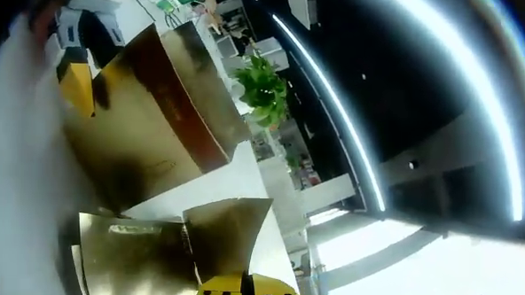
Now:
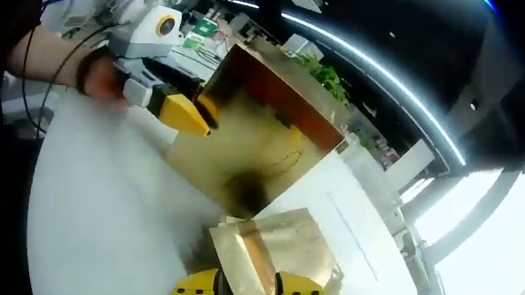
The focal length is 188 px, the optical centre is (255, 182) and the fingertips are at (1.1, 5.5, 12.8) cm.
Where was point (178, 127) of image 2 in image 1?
[71, 99]
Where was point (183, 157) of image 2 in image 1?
[75, 129]
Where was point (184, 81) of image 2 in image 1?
[110, 44]
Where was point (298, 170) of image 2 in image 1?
[176, 178]
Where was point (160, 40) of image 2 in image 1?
out of view
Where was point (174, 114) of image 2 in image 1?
[70, 85]
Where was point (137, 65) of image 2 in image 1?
[70, 19]
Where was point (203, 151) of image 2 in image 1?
[92, 129]
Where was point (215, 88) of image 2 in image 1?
[118, 67]
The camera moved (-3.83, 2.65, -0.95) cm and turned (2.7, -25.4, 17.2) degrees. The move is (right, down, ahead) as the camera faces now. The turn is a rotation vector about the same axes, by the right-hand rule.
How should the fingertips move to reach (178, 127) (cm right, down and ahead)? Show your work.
Same point in image 1: (71, 99)
Lens distortion: noticeable, but triangulation still works here
Without the rotation = (71, 99) rotated by (-2.7, 25.4, -17.2) degrees = (181, 161)
Parallax in y = 161 - 127 = 34 px
Pixels from centre = 161 - 182 = -21 px
Depth = (focal length * move down - pixels from centre * move ahead) / parallax = (188 * 2.65 - (-21) * (-0.95)) / 34 = (498.2 - 19.95) / 34 = 478.25 / 34 = 14.1 cm
Right of the camera: about -6.3 cm
Down from the camera: about -4.6 cm
Offset = (right, down, depth) - fingertips = (-6.3, -4.6, 14.1) - (1.1, 5.5, 12.8) = (-7.4, -10.1, 1.3) cm
Between the fingers? no
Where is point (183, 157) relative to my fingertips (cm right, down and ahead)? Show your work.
Same point in image 1: (75, 129)
Lens distortion: too large to triangulate
Depth: about 19.3 cm
Right of the camera: about -7.9 cm
Down from the camera: about -2.8 cm
Offset = (right, down, depth) - fingertips = (-7.9, -2.8, 19.3) - (1.1, 5.5, 12.8) = (-9.0, -8.3, 6.5) cm
Between the fingers? no
